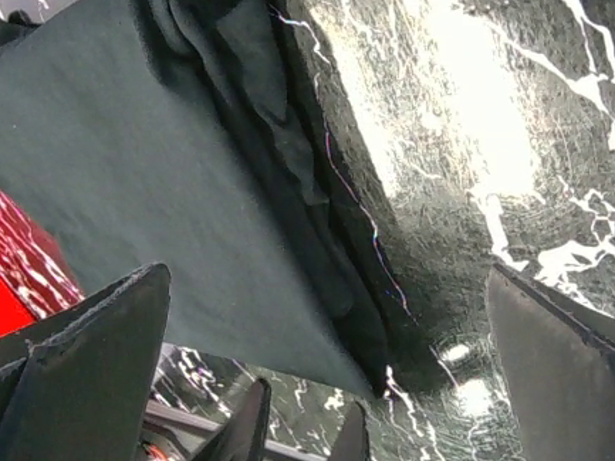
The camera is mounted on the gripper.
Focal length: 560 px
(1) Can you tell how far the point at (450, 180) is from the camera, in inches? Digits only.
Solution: 8.5
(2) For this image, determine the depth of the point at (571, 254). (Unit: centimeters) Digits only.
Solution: 20.7
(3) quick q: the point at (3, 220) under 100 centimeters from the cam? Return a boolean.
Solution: True
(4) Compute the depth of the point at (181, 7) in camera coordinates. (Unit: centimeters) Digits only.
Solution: 19.3
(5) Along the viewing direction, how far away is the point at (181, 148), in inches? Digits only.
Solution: 9.2
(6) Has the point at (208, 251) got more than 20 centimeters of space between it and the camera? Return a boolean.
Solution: True
